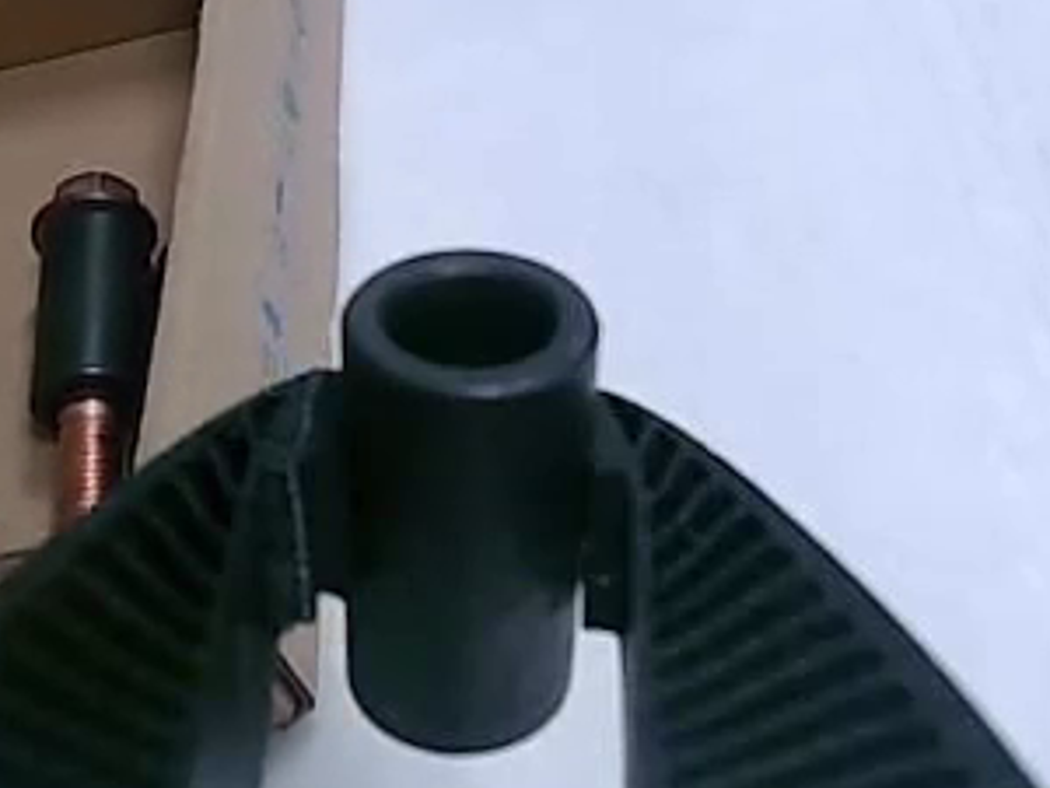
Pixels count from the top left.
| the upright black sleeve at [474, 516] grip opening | 2 centimetres. |
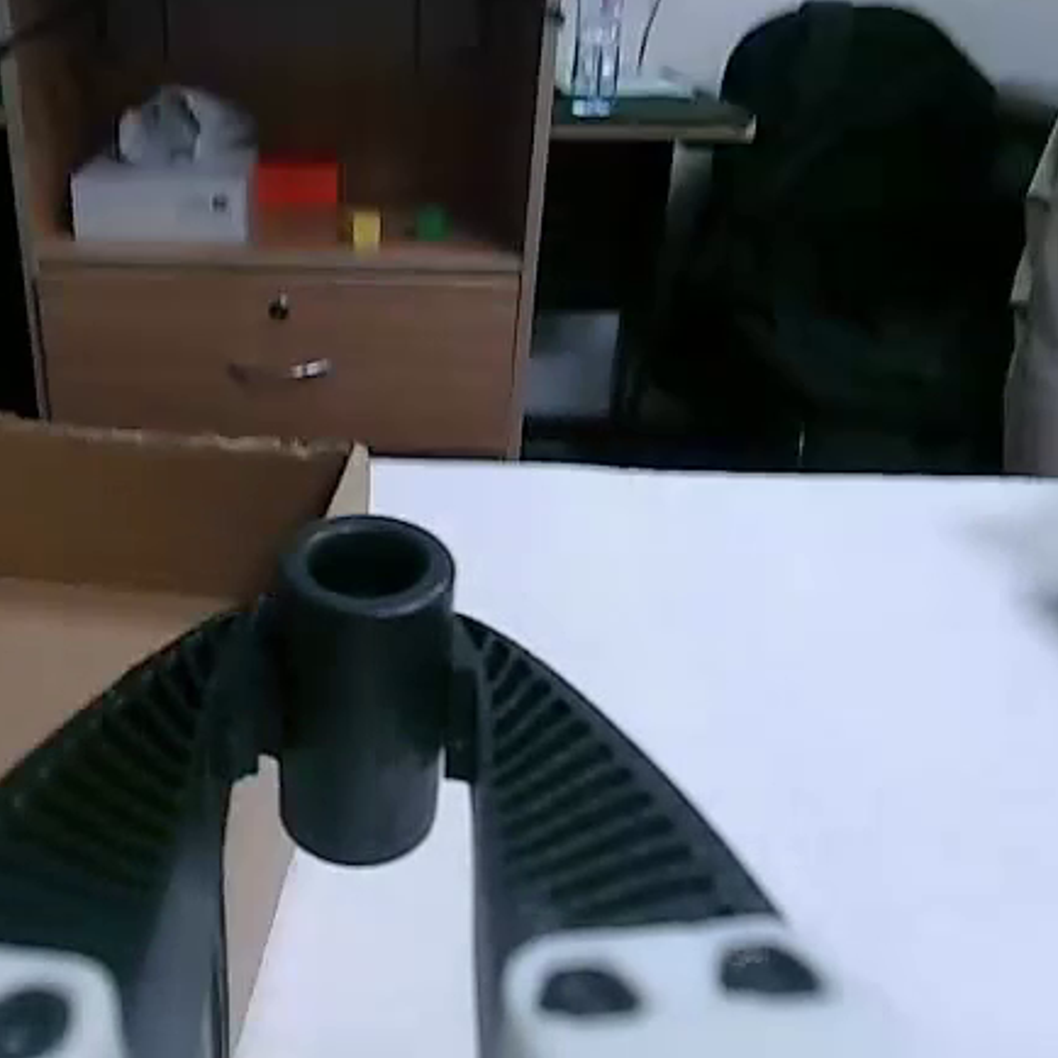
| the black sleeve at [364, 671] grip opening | 2 centimetres. |
